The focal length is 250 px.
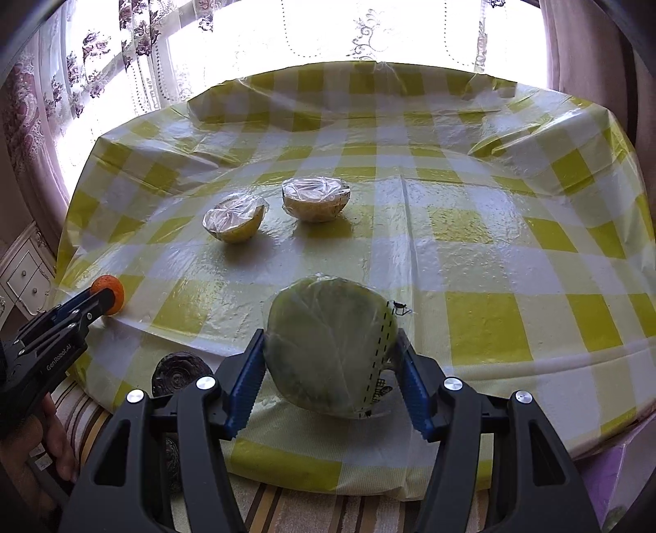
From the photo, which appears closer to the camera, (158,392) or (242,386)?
(242,386)

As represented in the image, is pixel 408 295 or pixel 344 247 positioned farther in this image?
pixel 344 247

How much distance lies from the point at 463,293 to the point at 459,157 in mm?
296

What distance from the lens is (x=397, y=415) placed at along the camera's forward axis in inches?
4.27

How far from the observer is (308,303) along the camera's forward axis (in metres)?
0.106

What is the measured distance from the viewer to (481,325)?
13.6 centimetres

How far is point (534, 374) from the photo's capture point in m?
0.104

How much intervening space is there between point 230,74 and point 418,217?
0.628 m

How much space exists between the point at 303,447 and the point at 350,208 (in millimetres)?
213

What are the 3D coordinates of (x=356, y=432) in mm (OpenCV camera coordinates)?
(13, 79, 105)

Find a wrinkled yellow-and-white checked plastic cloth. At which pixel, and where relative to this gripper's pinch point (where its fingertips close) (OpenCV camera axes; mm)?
(472,254), offset (114, -50, 52)

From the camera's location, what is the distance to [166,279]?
0.683 ft

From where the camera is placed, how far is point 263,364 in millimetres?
104

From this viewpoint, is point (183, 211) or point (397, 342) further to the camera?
point (183, 211)

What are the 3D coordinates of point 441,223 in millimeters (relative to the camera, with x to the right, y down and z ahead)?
(104, -45, 216)

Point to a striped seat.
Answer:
(279, 509)

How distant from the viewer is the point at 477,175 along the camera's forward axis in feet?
0.952

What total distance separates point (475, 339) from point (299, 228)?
0.175 metres

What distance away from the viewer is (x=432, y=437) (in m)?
0.060
